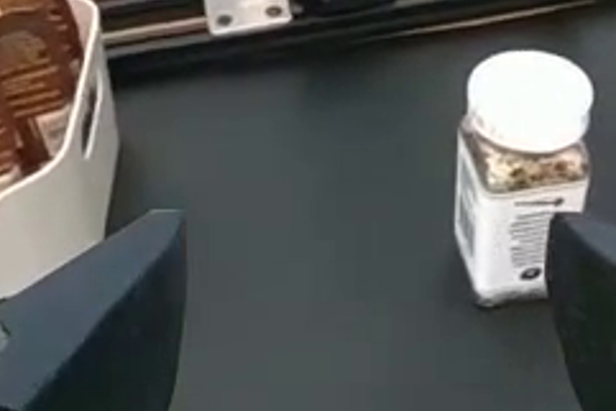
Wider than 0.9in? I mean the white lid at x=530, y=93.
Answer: yes
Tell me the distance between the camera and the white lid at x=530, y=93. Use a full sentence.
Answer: The white lid at x=530, y=93 has a depth from the camera of 12.0in.
